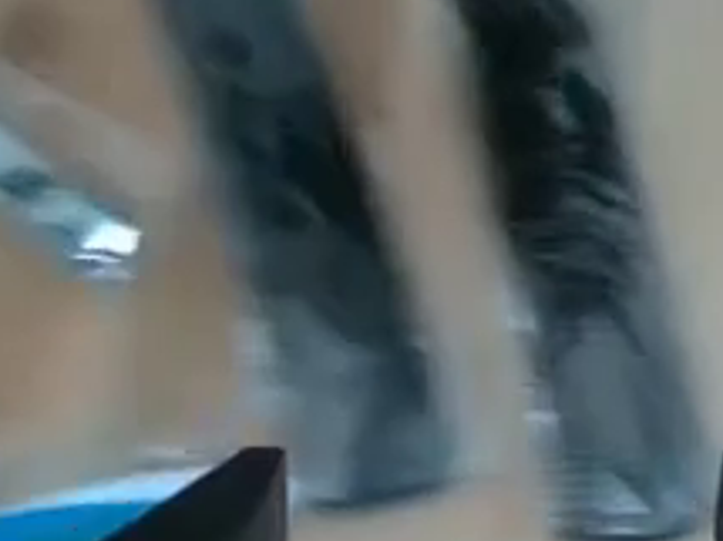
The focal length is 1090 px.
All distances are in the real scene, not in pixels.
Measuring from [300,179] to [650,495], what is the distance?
88 millimetres

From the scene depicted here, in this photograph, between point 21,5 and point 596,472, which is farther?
point 21,5

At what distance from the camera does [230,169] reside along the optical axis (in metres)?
0.213

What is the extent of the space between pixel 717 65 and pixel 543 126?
42 mm

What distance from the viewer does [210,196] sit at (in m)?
0.210

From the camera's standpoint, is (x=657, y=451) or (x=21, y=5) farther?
(x=21, y=5)

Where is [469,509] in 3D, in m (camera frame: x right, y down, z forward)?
(0.019, 0.041, 0.186)

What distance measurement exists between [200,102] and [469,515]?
96 mm

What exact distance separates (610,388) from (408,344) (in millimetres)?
37

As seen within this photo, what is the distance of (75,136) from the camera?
0.704ft

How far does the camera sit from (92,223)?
0.206 metres

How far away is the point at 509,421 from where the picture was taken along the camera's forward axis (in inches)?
7.61

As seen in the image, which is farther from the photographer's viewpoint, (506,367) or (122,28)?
(122,28)

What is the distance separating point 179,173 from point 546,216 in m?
0.071

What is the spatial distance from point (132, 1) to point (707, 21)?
12.1cm

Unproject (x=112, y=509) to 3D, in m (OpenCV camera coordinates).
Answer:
(-0.041, 0.039, 0.179)

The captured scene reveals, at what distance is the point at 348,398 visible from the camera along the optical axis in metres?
0.194

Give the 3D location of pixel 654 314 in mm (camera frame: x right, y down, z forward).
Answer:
(55, 8, 203)

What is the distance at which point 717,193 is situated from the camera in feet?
0.706

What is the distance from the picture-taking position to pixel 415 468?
7.44 inches

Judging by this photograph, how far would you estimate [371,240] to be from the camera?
0.207m
